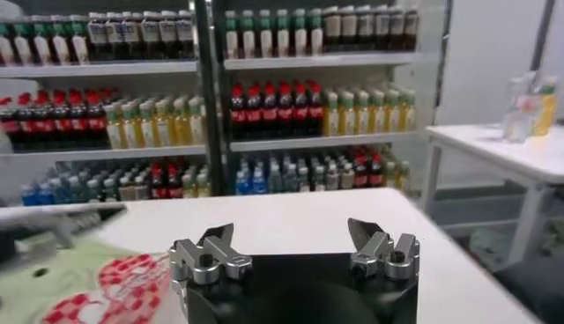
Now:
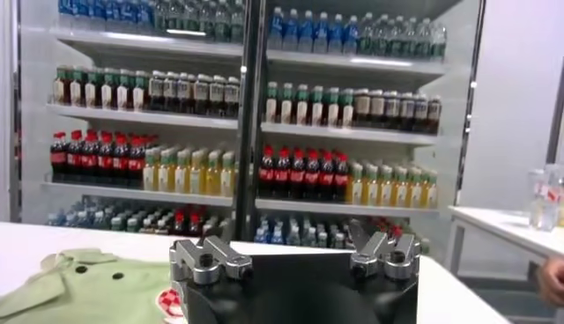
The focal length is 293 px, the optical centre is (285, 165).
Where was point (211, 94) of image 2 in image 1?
[162, 34]
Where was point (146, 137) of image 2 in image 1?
[105, 91]
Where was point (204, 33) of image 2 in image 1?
out of view
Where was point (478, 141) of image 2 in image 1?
[459, 52]
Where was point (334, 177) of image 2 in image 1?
[308, 110]
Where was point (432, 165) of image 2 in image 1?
[410, 85]
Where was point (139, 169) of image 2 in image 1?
[102, 128]
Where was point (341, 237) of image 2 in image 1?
[322, 169]
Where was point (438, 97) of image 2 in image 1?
[415, 7]
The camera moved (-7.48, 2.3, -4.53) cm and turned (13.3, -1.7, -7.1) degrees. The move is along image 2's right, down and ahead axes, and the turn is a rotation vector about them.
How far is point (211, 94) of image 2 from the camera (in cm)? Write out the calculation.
In image 1: (162, 34)
Lens distortion: small
Without the rotation = (162, 34) rotated by (-13.3, 1.7, 7.1) degrees = (192, 98)
Shift in x = 192 − 211 = -19 px
Pixels from centre = 192 − 285 = -93 px
Depth = (focal length × move right − pixels from centre × move ahead) / shift = (293 × (-7.48) − (-93) × (-4.53)) / (-19) = (-2191.64 − 421.29) / (-19) = -2612.93 / (-19) = 137.5 cm
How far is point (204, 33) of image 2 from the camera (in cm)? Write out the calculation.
In image 1: out of view, so can't triangulate
Estimated depth ≈ 139.2 cm
